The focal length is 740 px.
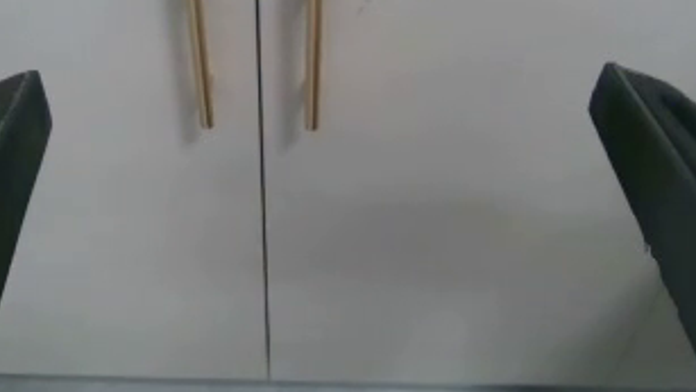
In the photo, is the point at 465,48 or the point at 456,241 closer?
the point at 465,48

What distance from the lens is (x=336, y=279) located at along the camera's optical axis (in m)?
0.82

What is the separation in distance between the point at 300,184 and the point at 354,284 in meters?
0.17

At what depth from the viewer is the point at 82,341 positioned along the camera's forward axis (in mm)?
917

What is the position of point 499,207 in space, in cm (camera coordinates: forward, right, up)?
(72.4, 14.2, -0.9)

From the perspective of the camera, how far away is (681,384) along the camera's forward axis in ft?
3.23

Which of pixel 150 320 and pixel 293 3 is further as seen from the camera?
pixel 150 320

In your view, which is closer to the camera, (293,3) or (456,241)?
(293,3)

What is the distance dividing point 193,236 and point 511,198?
315 mm

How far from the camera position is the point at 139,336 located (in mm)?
910

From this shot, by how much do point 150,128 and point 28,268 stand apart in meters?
0.27

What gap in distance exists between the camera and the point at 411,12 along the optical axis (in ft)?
1.81

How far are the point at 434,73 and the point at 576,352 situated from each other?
0.47 metres

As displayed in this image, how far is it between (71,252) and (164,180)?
0.549 feet

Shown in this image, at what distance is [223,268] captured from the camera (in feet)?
2.62

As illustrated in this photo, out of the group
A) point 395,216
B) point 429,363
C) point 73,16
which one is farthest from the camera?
point 429,363

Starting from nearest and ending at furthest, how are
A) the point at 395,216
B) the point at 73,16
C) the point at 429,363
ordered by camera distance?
the point at 73,16 → the point at 395,216 → the point at 429,363

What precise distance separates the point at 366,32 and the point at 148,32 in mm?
170

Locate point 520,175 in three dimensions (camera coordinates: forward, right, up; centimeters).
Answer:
(69.1, 15.4, 2.0)

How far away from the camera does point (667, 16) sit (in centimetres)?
55.7

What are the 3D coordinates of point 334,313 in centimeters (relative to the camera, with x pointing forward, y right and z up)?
(87.6, -1.8, -13.4)

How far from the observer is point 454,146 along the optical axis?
0.66 metres

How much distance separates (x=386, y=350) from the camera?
0.94m
